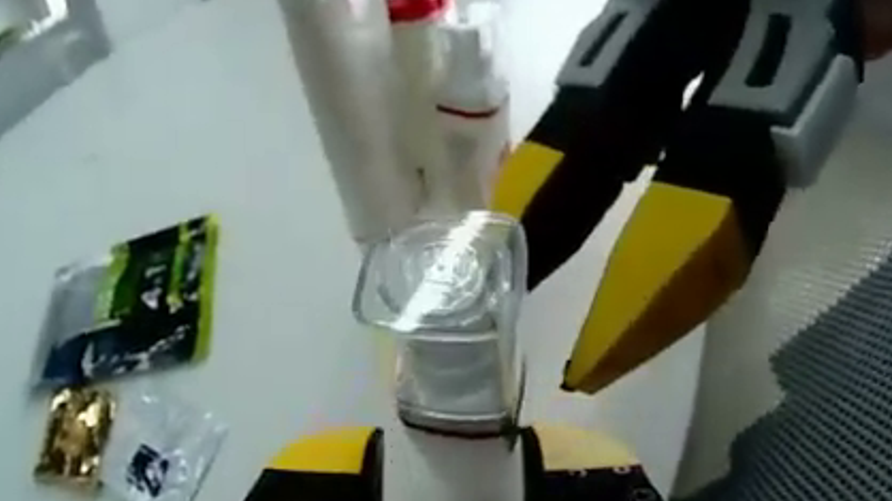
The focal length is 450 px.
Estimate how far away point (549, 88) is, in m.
0.361
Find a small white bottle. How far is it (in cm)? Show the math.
Position in the image: (470, 94)
Endpoints: (438, 106), (508, 106)
Size in pixels = 508 - 438 = 70 px
True size ≈ 3.0 cm
Distance from the camera = focal length * true size / size in pixels = 450 * 3.0 / 70 = 19.3 cm
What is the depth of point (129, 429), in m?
0.175
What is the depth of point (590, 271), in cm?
22.1
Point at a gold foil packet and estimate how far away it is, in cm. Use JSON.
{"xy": [82, 412], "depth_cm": 18.1}
